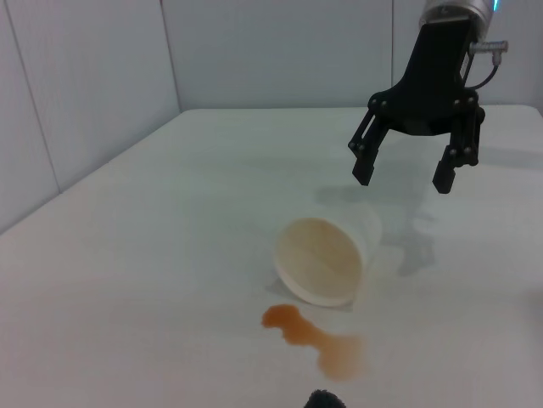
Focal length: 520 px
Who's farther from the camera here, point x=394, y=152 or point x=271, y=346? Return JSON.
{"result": "point x=394, y=152"}

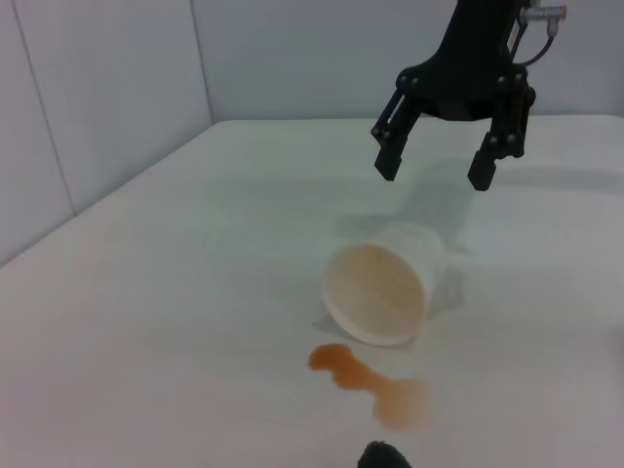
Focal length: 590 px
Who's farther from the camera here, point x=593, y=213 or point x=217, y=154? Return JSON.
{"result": "point x=217, y=154"}

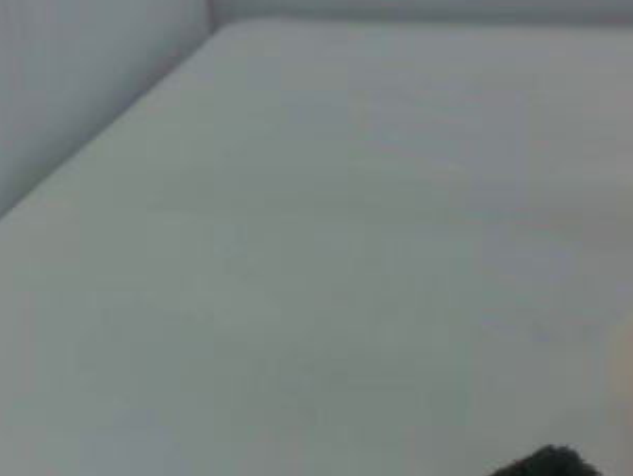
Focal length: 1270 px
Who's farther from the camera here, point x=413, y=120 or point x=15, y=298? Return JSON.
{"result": "point x=413, y=120"}

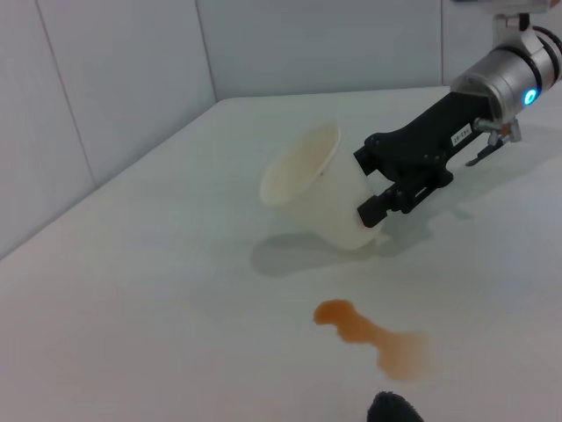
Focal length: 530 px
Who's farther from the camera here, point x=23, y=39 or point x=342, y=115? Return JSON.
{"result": "point x=342, y=115"}

